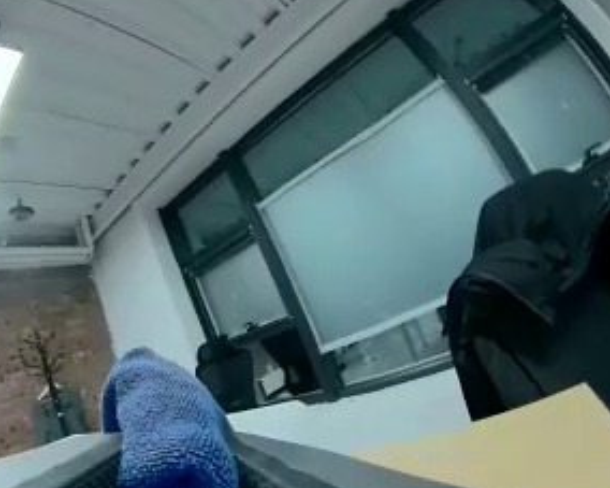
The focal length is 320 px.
Can you tell how far the spot at column 351, row 291 is from the camera, in m? Tell me briefly. 2.51 meters.
For this image, determine the depth of the spot at column 151, row 136. Use m. Tell me briefly. 2.57 meters.
What depth would a depth sensor at the camera report for the spot at column 364, row 56, in m? Tell me briefly. Maybe 2.53 meters.
Estimate the camera's range to the spot at column 314, row 136. Use m. Tell me briefly. 2.72 meters, roughly.
Is the separation between the spot at column 276, row 312 and the camera under 4 meters? yep
